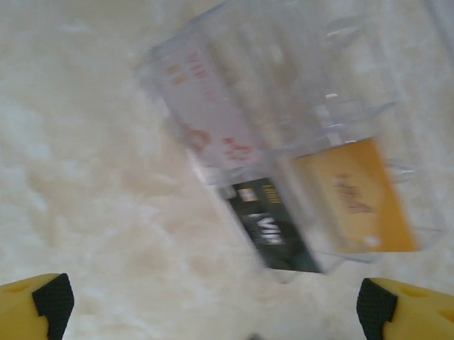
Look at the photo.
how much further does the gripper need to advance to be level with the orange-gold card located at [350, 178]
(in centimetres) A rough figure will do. 10 centimetres forward.
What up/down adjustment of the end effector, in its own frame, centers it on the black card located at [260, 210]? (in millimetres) 43 millimetres down.
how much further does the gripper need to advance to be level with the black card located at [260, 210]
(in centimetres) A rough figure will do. 12 centimetres forward.
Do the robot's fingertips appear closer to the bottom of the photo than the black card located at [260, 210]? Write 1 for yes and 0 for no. 1.
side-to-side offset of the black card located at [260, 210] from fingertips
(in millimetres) 34 millimetres right.
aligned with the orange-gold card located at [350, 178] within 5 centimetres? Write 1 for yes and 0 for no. 0
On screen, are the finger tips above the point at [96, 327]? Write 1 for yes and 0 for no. 1.
